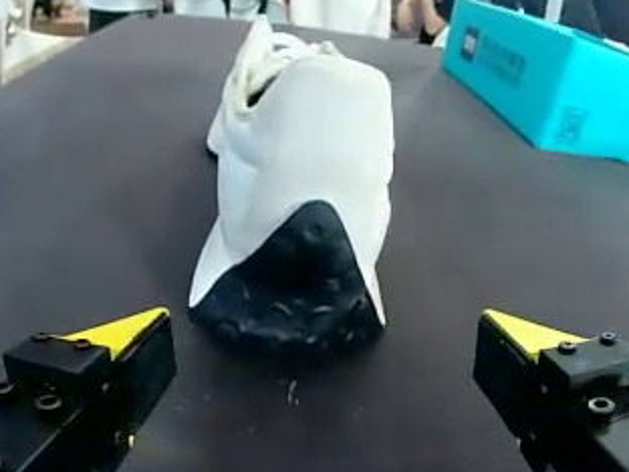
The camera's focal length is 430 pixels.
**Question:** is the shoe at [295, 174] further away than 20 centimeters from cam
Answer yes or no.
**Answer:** no

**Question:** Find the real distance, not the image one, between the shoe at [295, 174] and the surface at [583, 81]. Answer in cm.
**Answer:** about 42.9 centimeters

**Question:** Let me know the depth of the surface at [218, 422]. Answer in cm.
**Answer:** about 15.3 centimeters

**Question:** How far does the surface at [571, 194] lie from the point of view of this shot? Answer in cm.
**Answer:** about 36.0 centimeters

